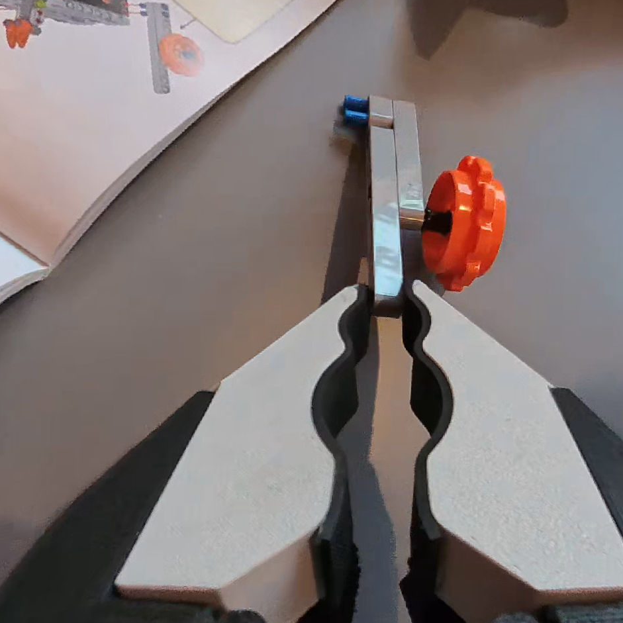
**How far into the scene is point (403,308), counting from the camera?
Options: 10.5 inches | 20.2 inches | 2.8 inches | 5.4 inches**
5.4 inches

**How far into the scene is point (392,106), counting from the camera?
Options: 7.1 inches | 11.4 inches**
7.1 inches

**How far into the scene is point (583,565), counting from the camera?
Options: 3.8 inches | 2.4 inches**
2.4 inches

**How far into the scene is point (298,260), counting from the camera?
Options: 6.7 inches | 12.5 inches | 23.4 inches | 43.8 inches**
6.7 inches

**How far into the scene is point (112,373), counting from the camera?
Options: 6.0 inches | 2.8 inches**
6.0 inches

